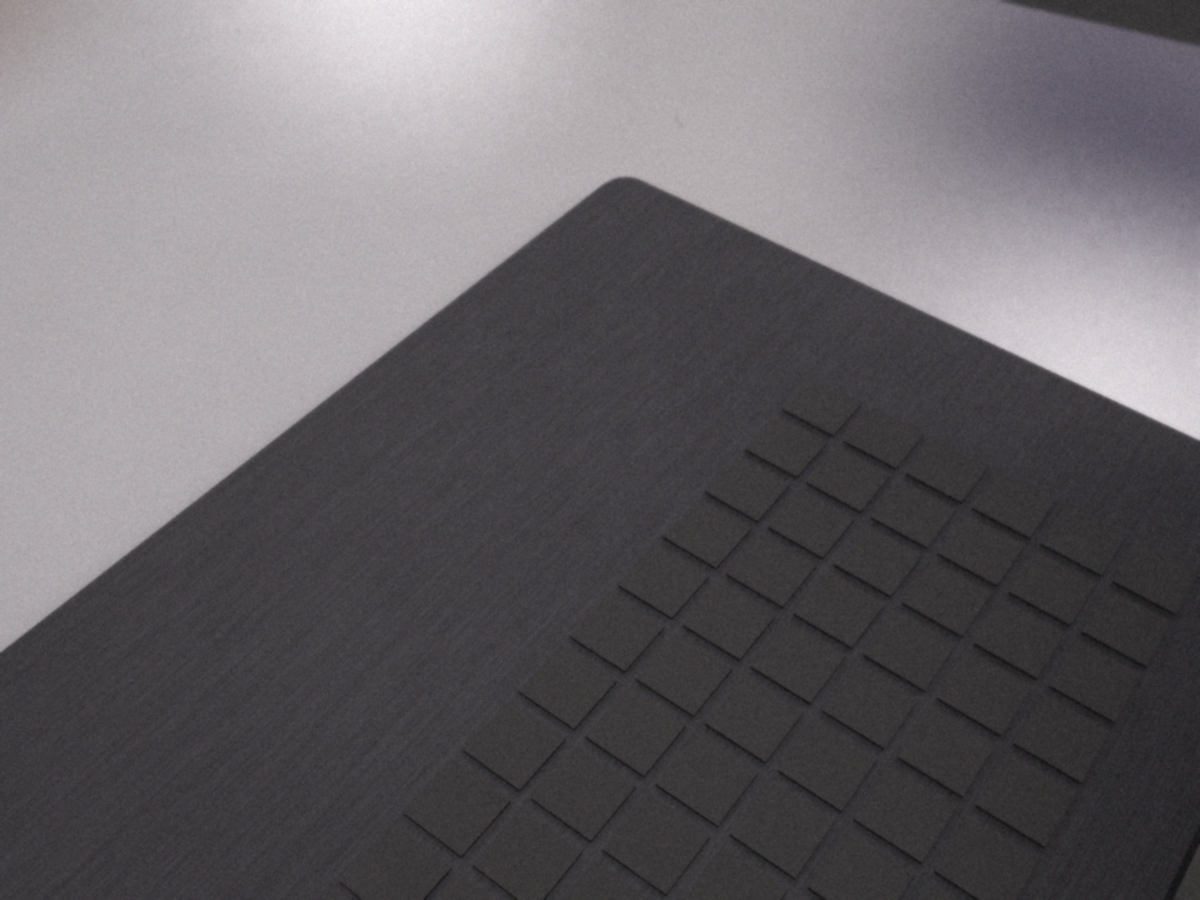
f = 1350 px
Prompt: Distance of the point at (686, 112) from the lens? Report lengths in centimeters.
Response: It's 48.7 centimetres away.

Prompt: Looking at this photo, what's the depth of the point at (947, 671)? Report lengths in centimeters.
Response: Depth: 31.3 centimetres.

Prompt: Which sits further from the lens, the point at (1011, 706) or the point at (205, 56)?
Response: The point at (205, 56), I'd say.

